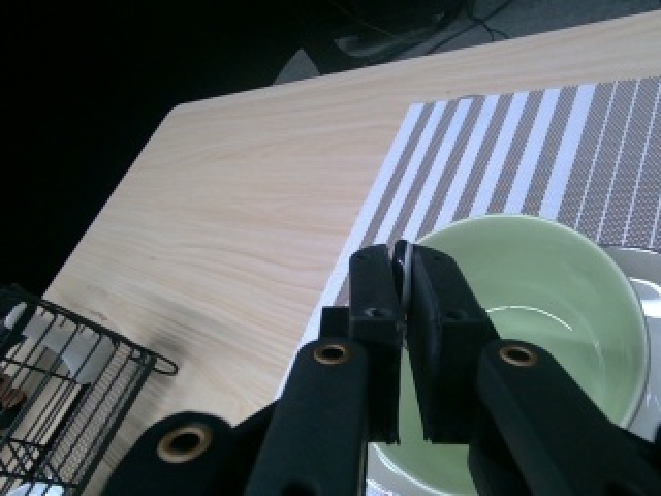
Q1. distance camera the spot at [591, 100]
Tell me briefly.
A1. Estimated at 29.2 cm.

Q2. Let me know the depth of the spot at [89, 242]. Answer in a sentence.
A2. I'd say 66.3 cm.

Q3. Quick one: depth of the spot at [137, 416]? Answer in a sentence.
A3. It's 39.6 cm away.

